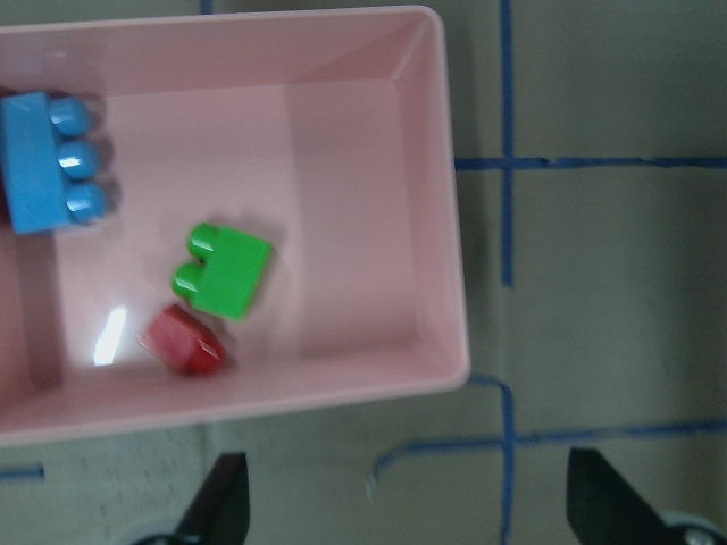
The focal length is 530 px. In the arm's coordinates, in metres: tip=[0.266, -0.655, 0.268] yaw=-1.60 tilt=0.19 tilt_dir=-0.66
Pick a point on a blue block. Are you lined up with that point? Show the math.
Blue block: pixel (43, 165)
Spot straight below the gripper: (349, 365)
Offset right in the image ≈ -0.211 m
Offset up in the image ≈ 0.145 m
Image right, in the arm's axes = (cos(yaw), sin(yaw)) = (cos(-1.60), sin(-1.60)) = (-0.029, -1.000)
Image up, in the arm's axes = (-sin(yaw), cos(yaw)) = (1.000, -0.029)
Move = offset right · image right + offset up · image up = -0.211 · (-0.029, -1.000) + 0.145 · (1.000, -0.029) = (0.151, 0.207) m
Goal = tip + move = (0.266, -0.655) + (0.151, 0.207) = (0.417, -0.448) m
Distance to move = √(0.151² + 0.207²) = 0.256 m
Lined up (within 0.02 m)? 0.256 ≥ 0.02, so no
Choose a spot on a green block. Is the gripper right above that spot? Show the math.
Green block: pixel (218, 286)
Spot straight below the gripper: (349, 365)
Offset right in the image ≈ -0.093 m
Offset up in the image ≈ 0.058 m
Image right, in the arm's axes = (cos(yaw), sin(yaw)) = (cos(-1.60), sin(-1.60)) = (-0.029, -1.000)
Image up, in the arm's axes = (-sin(yaw), cos(yaw)) = (1.000, -0.029)
Move = offset right · image right + offset up · image up = -0.093 · (-0.029, -1.000) + 0.058 · (1.000, -0.029) = (0.061, 0.091) m
Goal = tip + move = (0.266, -0.655) + (0.061, 0.091) = (0.327, -0.564) m
Distance to move = √(0.061² + 0.091²) = 0.110 m
Lined up (within 0.02 m)? 0.110 ≥ 0.02, so no
